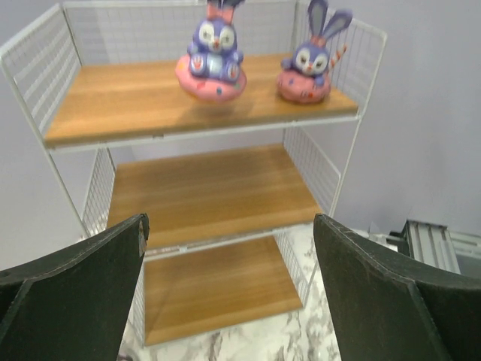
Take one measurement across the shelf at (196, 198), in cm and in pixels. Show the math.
Actual size ~ 28.9 cm
Opposite edges: (110, 209), (306, 185)
Size in pixels = sqrt((306 - 110)**2 + (209 - 185)**2) = 197 px
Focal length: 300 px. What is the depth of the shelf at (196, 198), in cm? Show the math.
Distance from the camera = focal length * actual size / size in pixels = 300 * 28.9 / 197 = 44.0 cm
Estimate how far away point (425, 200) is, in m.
0.68
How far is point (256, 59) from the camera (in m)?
0.41
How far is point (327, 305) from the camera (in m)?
0.57
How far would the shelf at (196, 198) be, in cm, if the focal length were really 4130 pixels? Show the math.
Distance from the camera = focal length * actual size / size in pixels = 4130 * 28.9 / 197 = 605.9 cm
